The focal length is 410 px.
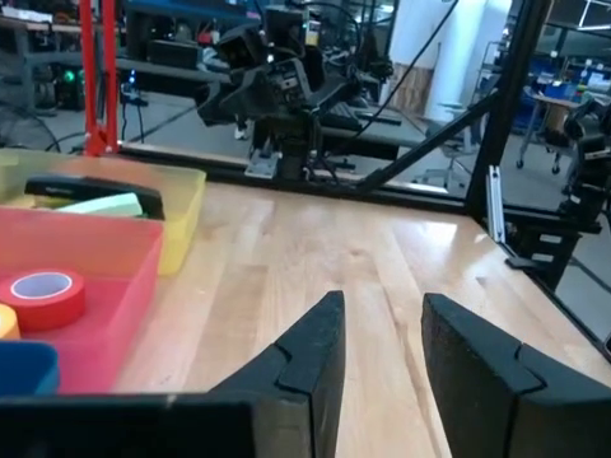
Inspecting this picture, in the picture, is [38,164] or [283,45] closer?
[38,164]

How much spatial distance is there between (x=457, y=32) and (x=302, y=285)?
16.098 feet

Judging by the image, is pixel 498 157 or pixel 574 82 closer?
pixel 498 157

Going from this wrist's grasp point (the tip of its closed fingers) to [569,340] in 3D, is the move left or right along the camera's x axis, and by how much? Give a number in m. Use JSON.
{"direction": "right", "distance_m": 0.278}

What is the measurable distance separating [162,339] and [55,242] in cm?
13.2

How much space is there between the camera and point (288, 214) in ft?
2.18

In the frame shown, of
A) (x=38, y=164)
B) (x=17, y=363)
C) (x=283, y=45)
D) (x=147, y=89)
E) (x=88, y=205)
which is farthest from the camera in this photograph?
(x=147, y=89)

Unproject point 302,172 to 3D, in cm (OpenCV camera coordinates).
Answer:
(-0.4, -10.6, 77.8)

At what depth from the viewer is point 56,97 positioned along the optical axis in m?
3.85

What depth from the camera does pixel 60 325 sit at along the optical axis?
0.36 m

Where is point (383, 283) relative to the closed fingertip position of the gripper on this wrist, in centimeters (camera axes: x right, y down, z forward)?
(7.7, 4.7, 39.6)

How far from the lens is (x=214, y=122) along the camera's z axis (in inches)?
22.51

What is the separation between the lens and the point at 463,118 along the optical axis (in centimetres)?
70.7

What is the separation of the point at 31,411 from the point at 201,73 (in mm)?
1127

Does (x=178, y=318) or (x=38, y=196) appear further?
(x=38, y=196)

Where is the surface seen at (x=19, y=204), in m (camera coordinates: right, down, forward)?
(-0.354, -0.031, 0.543)

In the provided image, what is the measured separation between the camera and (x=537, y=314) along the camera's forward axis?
0.48 meters

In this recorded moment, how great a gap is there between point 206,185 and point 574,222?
72.1 centimetres

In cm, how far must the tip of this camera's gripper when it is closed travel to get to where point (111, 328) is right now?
24.1

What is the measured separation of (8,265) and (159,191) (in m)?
0.20

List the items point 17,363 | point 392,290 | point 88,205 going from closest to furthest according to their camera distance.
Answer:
point 17,363 → point 88,205 → point 392,290

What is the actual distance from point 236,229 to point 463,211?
1.484ft

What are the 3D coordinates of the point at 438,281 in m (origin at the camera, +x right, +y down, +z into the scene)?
(0.174, 0.069, 0.524)

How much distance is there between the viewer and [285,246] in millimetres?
563

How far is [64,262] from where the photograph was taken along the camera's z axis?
397 millimetres

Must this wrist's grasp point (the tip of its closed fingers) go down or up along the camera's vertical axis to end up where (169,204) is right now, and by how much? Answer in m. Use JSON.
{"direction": "up", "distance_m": 0.053}

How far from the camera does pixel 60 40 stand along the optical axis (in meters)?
3.88
